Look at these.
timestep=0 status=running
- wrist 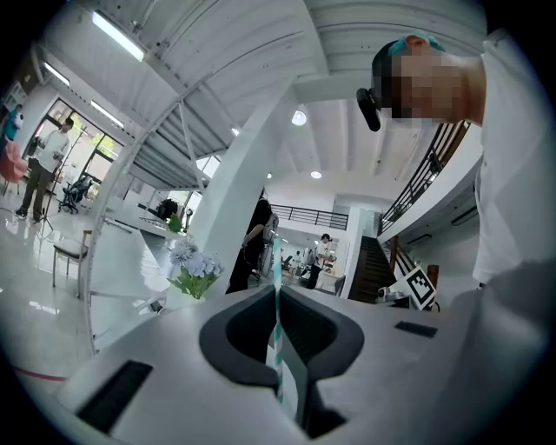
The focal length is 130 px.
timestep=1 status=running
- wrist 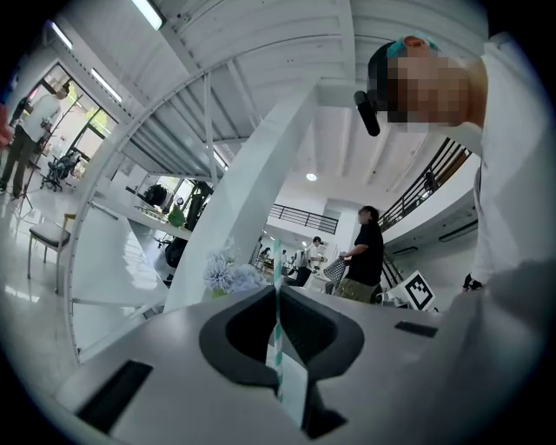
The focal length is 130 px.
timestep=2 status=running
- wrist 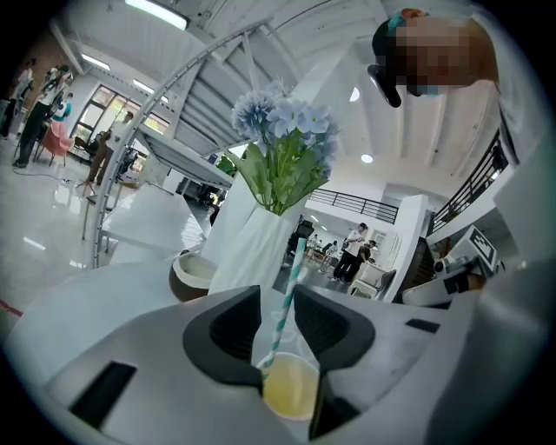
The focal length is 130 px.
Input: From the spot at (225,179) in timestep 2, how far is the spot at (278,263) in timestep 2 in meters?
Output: They're about 0.54 m apart.
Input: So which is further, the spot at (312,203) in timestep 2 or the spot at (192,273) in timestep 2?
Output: The spot at (312,203) in timestep 2 lies farther out.
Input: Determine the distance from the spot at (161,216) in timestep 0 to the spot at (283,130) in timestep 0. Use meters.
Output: 4.73 m or so.
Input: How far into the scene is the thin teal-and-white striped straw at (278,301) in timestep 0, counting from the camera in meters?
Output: I'd say 0.10 m.
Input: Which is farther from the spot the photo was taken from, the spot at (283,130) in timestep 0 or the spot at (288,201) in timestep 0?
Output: The spot at (288,201) in timestep 0 is farther.
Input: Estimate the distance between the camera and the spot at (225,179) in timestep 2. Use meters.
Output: Looks like 0.56 m.
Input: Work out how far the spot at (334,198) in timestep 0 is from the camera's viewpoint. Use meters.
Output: 6.15 m from the camera.
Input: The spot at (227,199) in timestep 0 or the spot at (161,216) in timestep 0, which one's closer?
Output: Looks like the spot at (227,199) in timestep 0.
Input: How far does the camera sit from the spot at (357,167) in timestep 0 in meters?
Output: 5.41 m, roughly.
